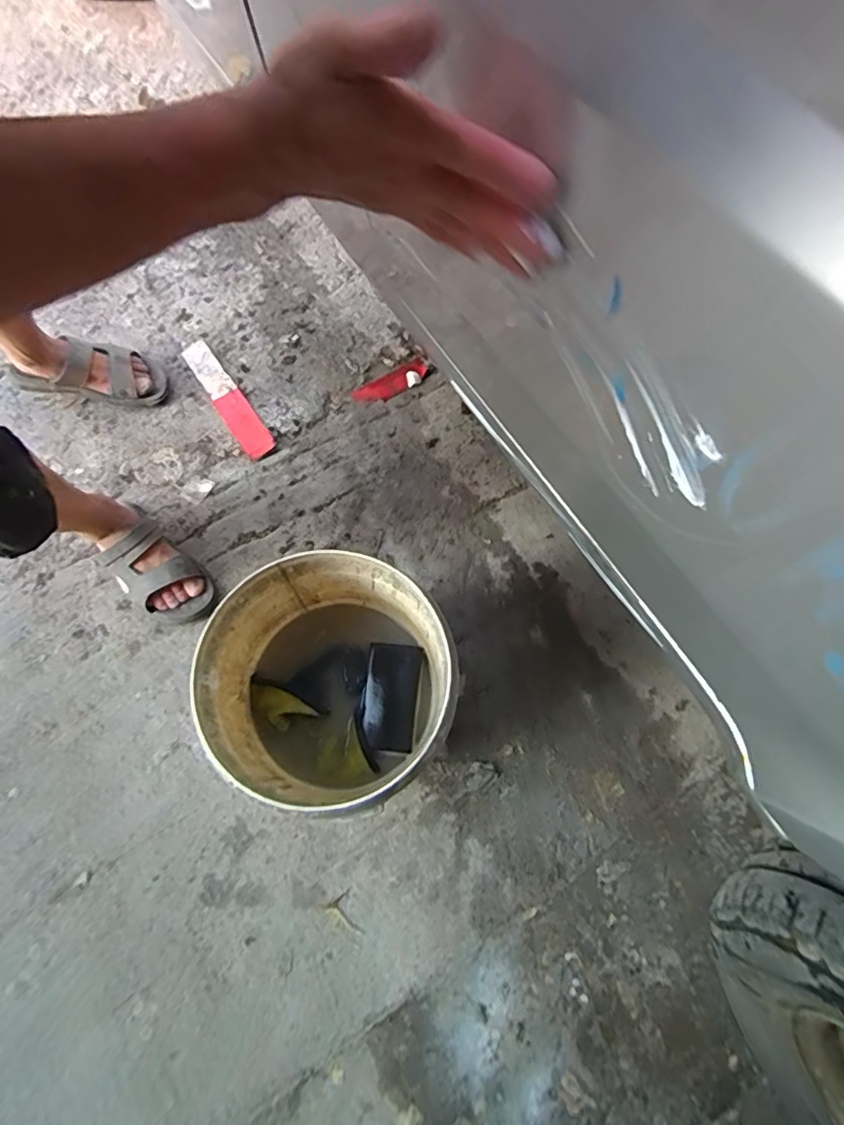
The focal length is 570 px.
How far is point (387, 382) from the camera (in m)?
1.016
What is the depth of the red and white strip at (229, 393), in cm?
100.7
